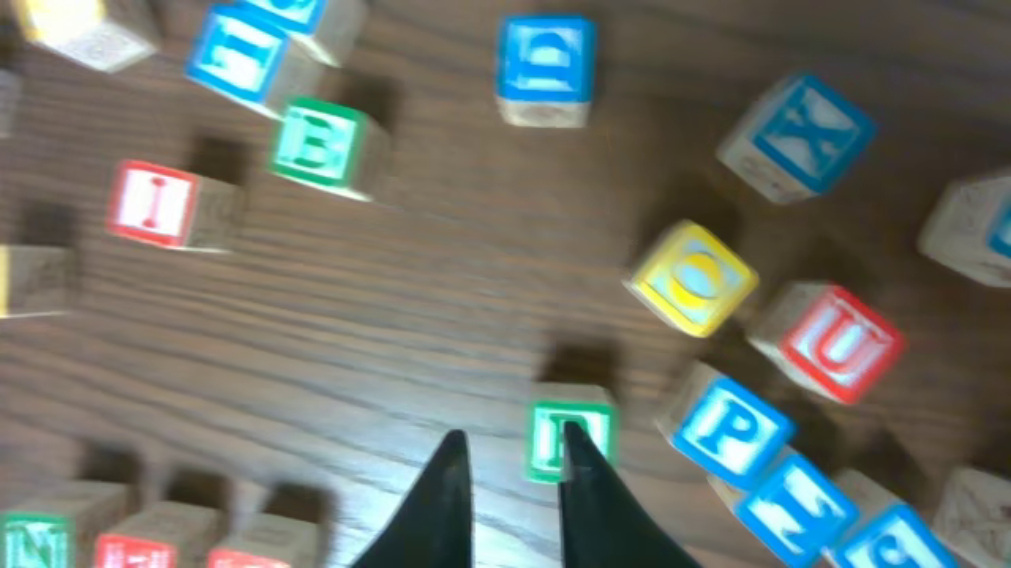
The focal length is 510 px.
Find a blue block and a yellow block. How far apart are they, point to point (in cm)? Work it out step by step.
Blue block: pixel (735, 431), depth ≈ 17.4 cm
Yellow block: pixel (692, 281), depth ≈ 17.5 cm
Difference across the image ≈ 5.3 cm
Depth difference = 17.5 − 17.4 = 0.1 cm
Distance = √(difference across the image² + depth difference²) = √(5.3² + 0.1²) = 5.3 cm
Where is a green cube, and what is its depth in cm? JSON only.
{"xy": [566, 403], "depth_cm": 18.1}
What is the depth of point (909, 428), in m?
0.20
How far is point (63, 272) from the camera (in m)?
0.23
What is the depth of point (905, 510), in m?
0.17
